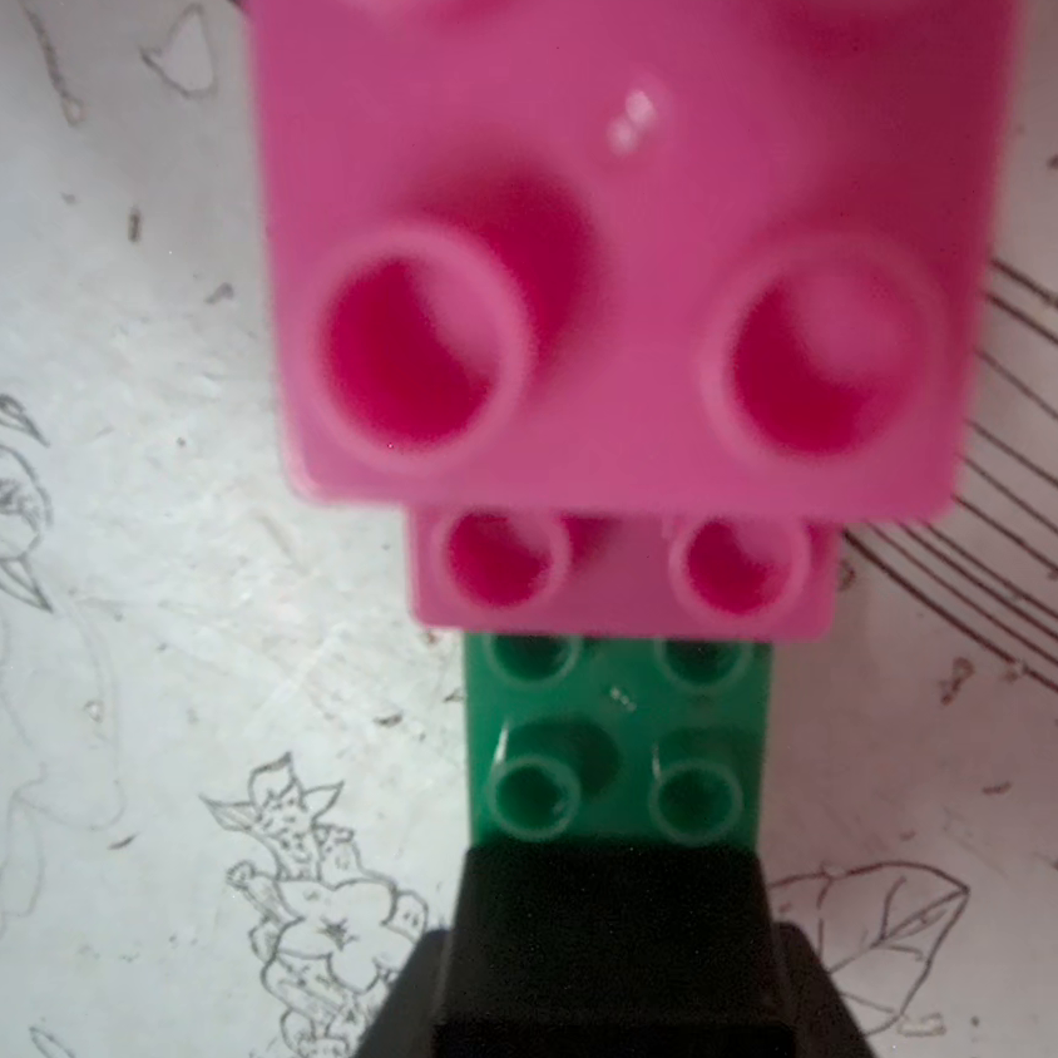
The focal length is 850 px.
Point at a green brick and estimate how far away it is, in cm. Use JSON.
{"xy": [617, 728], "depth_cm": 8.6}
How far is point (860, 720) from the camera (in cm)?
10.9
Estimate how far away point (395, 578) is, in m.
0.104
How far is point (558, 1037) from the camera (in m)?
0.074
